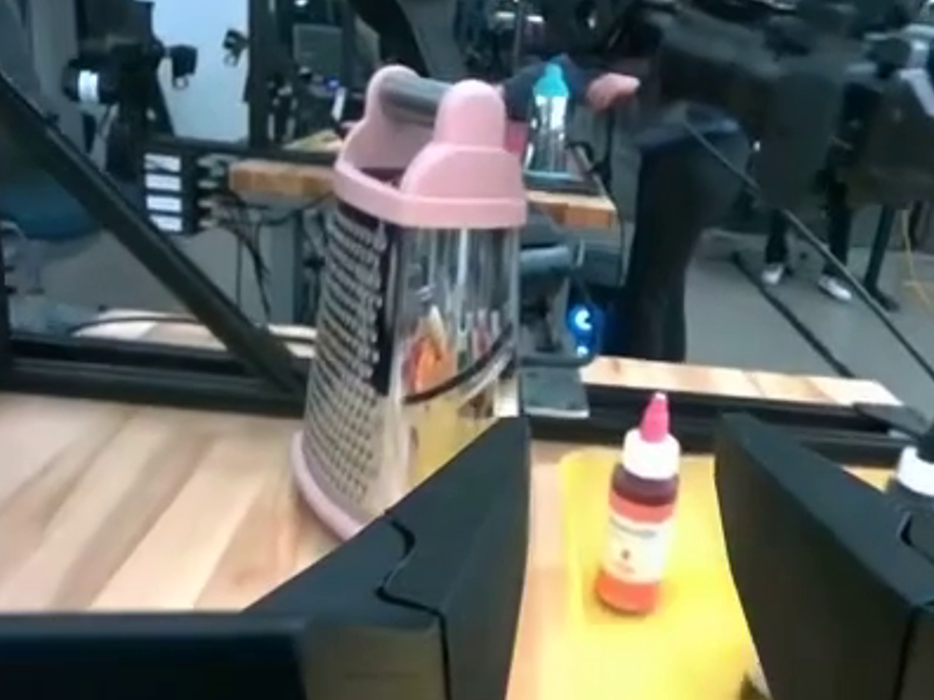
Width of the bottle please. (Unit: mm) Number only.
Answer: 35
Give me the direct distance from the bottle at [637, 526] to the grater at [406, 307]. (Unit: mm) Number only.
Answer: 162
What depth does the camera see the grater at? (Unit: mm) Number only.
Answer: 392
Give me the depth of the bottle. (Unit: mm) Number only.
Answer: 387
